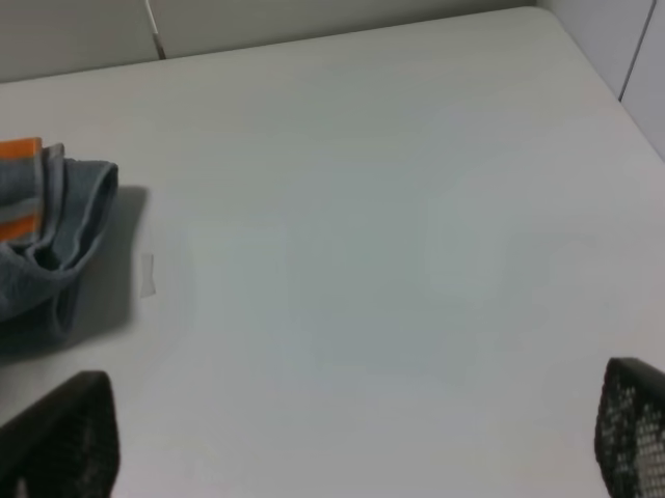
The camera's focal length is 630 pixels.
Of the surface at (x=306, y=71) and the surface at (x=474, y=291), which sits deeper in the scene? surface at (x=306, y=71)
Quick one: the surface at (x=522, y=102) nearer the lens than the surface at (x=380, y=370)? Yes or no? No.
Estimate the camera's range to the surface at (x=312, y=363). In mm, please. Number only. 422
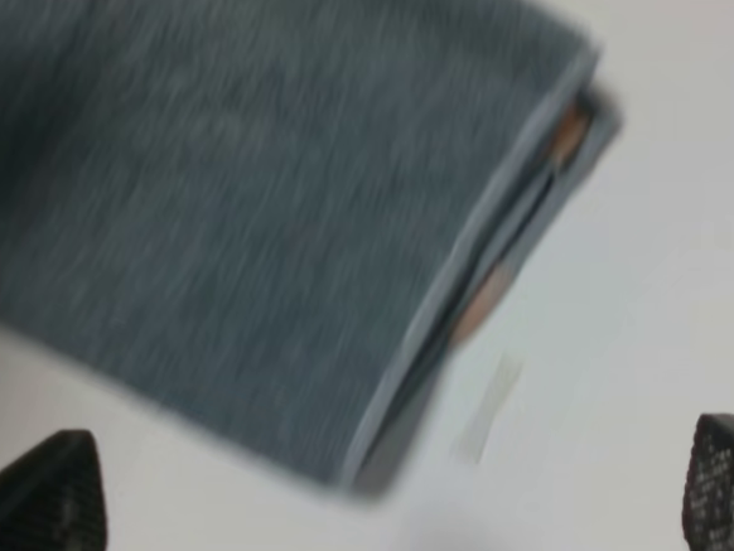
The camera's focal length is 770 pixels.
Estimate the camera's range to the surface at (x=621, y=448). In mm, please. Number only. 257
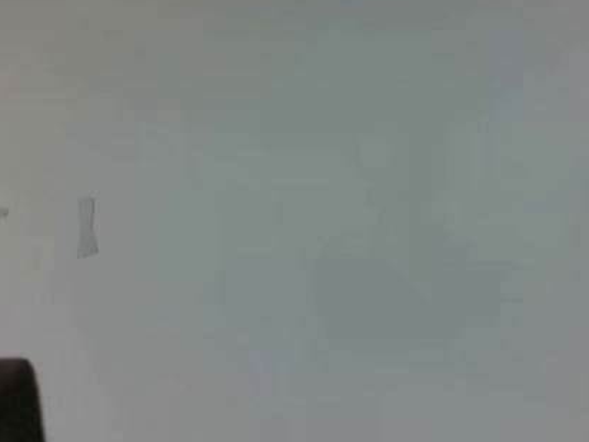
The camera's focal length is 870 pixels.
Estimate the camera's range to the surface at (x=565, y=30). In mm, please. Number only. 556
